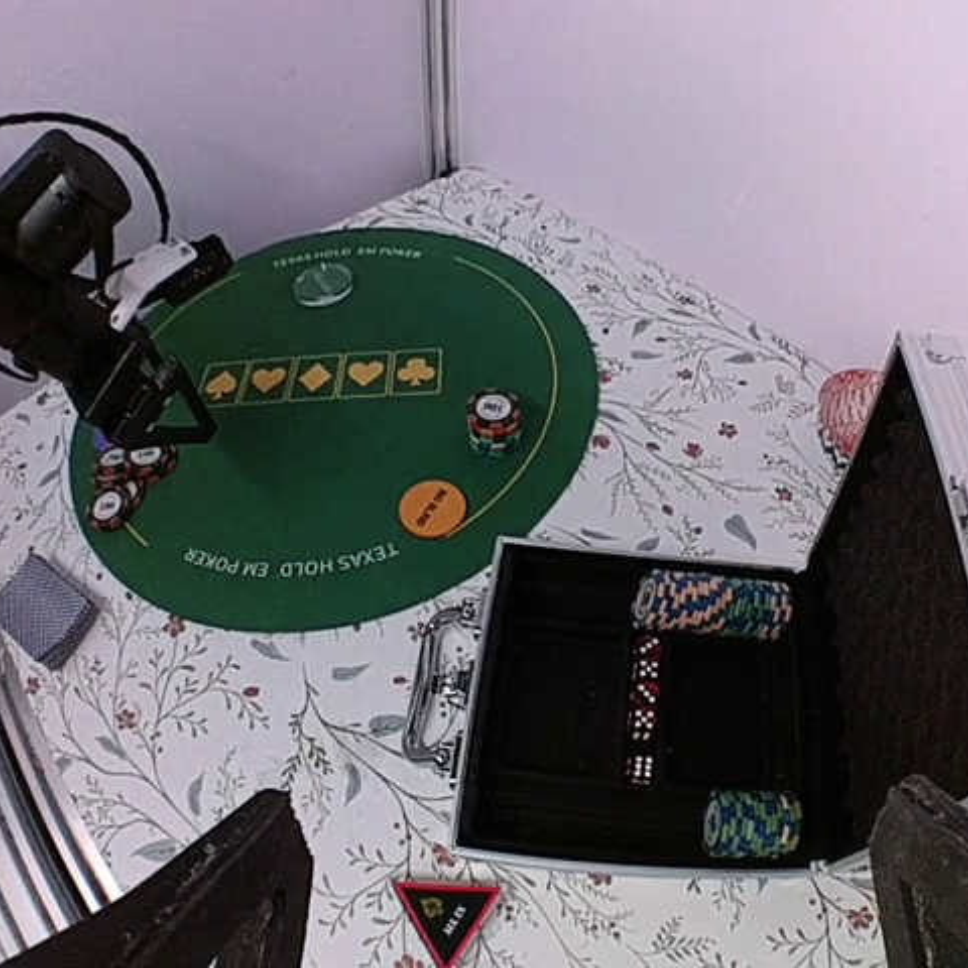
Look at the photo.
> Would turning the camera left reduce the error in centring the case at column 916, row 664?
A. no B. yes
A.
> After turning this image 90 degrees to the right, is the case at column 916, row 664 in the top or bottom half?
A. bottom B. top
A.
